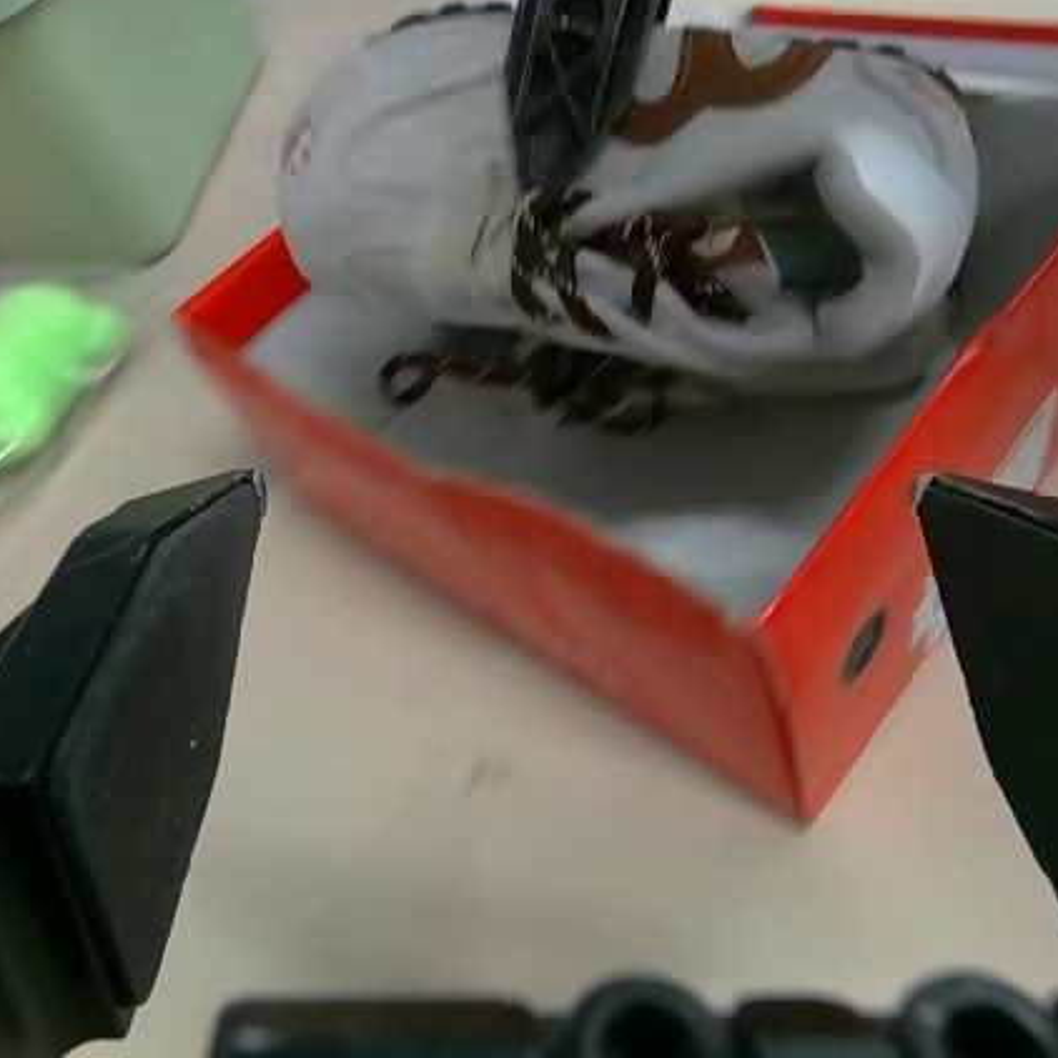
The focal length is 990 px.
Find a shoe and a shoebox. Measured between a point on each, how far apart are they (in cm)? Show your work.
Shoe: pixel (758, 236), depth ≈ 18.6 cm
Shoebox: pixel (738, 525), depth ≈ 24.4 cm
Offset across the image ≈ 5.9 cm
Depth offset = 24.4 - 18.6 = 5.8 cm
Total distance = sqrt(offset across the image^2 + depth offset^2) = sqrt(5.9^2 + 5.8^2) = 8.3 cm
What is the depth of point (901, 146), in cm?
17.4
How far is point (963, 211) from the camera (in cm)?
17.9
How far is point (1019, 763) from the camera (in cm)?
8.5
